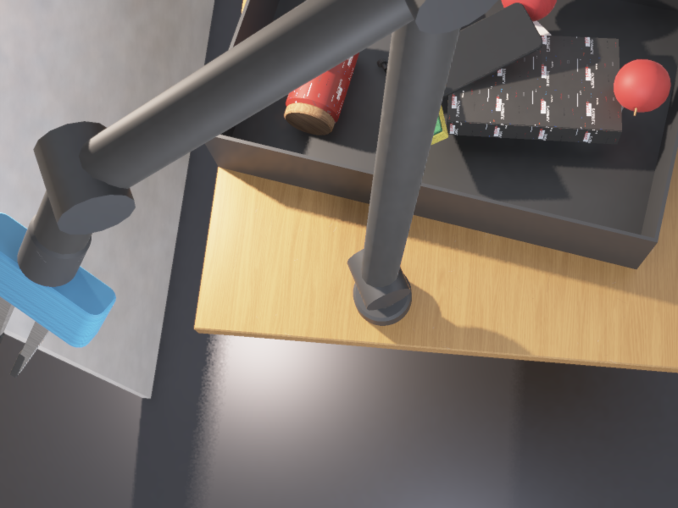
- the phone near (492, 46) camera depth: 1.24 m
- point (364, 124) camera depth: 1.33 m
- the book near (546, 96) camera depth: 1.24 m
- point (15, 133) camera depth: 1.35 m
